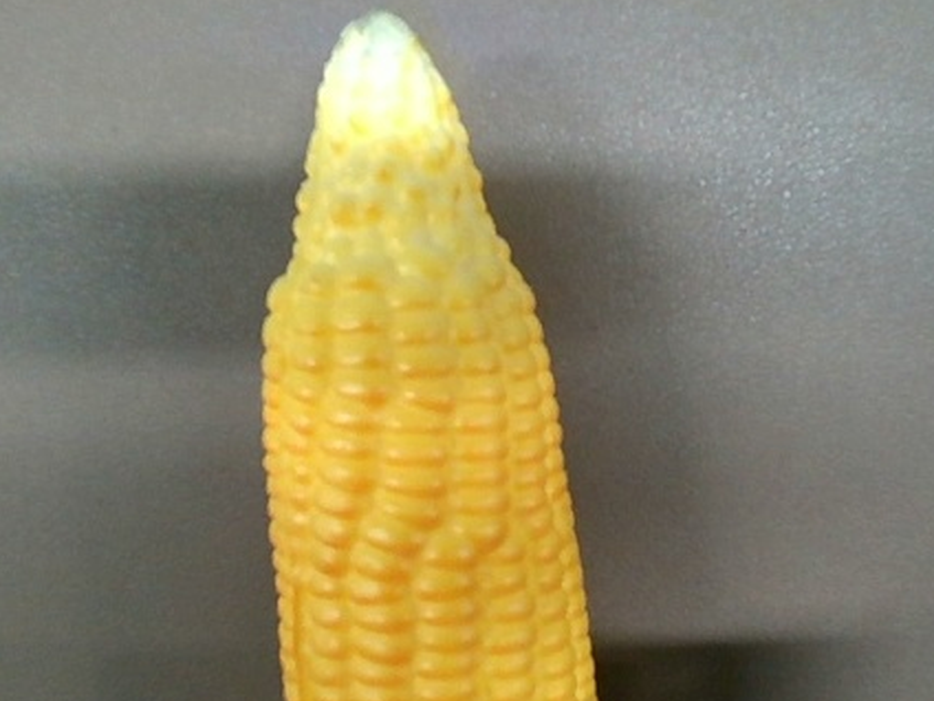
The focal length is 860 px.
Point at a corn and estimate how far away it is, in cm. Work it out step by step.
Location: (435, 567)
Endpoints: (268, 502), (564, 471)
Size in pixels = √((564 - 268)² + (502 - 471)²) = 298 px
True size ≈ 4.1 cm
Distance = focal length · true size / size in pixels = 860 · 4.1 / 298 = 11.8 cm
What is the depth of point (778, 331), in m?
0.145
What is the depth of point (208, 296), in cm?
14.2
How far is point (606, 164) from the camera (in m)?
0.138
